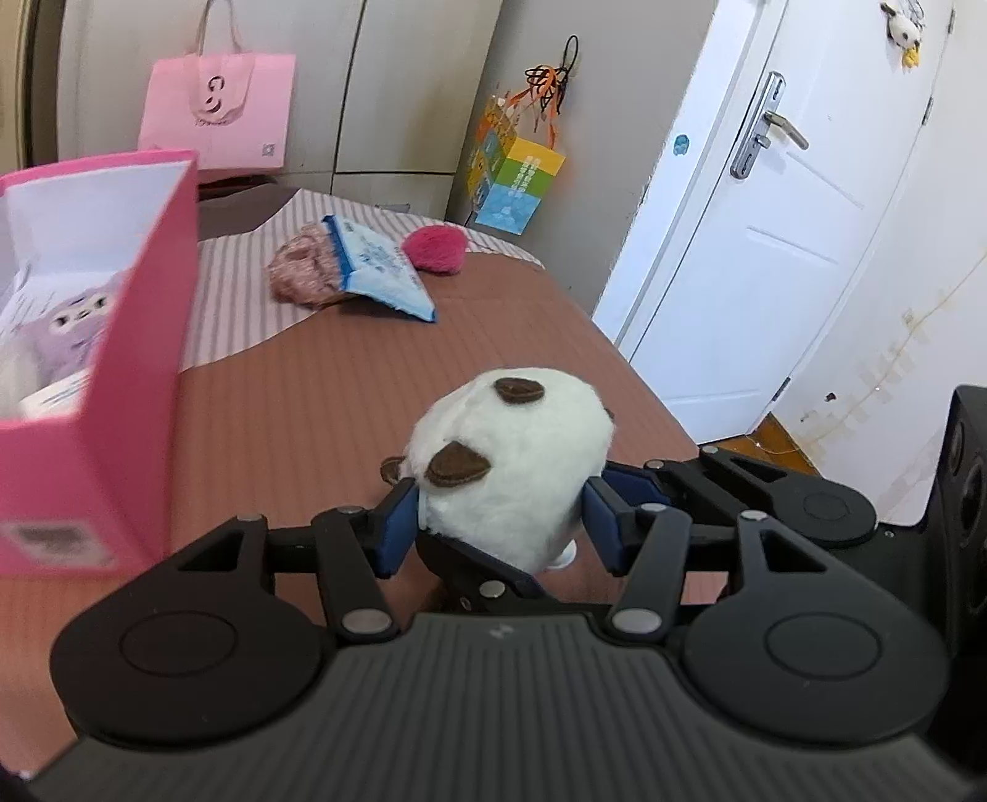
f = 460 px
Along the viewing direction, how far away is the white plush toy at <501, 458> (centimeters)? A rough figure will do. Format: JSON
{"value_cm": 14}
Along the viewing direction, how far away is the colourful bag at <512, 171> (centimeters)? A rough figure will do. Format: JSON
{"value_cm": 78}
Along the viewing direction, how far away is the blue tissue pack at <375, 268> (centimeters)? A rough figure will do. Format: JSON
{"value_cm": 34}
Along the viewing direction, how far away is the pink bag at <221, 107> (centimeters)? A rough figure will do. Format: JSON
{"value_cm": 66}
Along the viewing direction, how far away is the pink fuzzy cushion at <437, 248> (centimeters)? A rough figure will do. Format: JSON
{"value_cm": 41}
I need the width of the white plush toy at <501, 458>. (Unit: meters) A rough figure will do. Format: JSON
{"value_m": 0.06}
